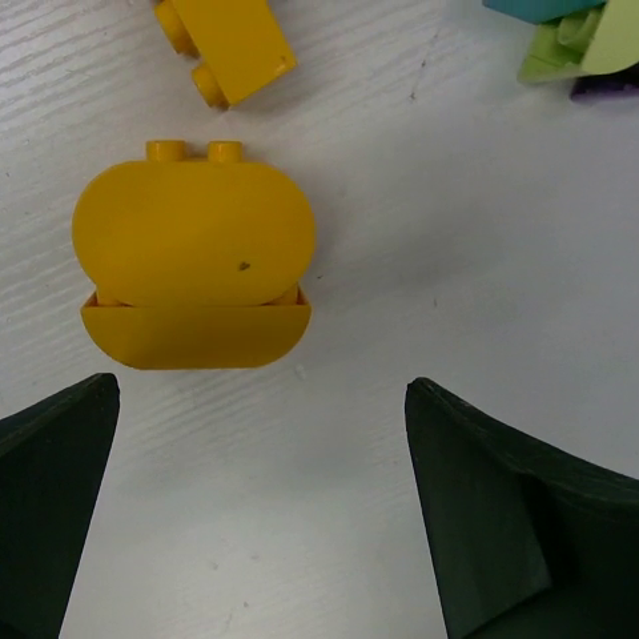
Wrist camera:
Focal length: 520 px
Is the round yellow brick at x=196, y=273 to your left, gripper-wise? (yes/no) yes
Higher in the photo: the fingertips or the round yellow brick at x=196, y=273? the round yellow brick at x=196, y=273
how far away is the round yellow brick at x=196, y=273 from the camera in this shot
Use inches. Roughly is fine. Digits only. 5
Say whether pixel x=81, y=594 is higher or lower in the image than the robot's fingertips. lower
